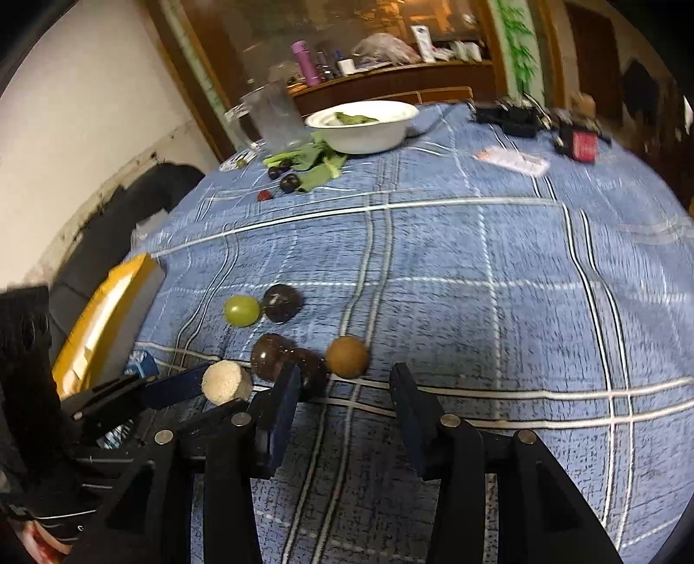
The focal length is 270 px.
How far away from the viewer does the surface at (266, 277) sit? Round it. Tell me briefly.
The camera sees the surface at (266, 277) at a depth of 22 centimeters.
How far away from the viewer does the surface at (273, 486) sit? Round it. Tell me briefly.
The camera sees the surface at (273, 486) at a depth of 11 centimeters.
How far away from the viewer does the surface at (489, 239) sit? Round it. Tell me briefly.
The camera sees the surface at (489, 239) at a depth of 17 centimeters.
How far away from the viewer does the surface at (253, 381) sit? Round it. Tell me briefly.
The camera sees the surface at (253, 381) at a depth of 16 centimeters.
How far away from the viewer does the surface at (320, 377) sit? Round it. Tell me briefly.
The camera sees the surface at (320, 377) at a depth of 14 centimeters.
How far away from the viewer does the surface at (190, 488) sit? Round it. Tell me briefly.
The camera sees the surface at (190, 488) at a depth of 5 centimeters.
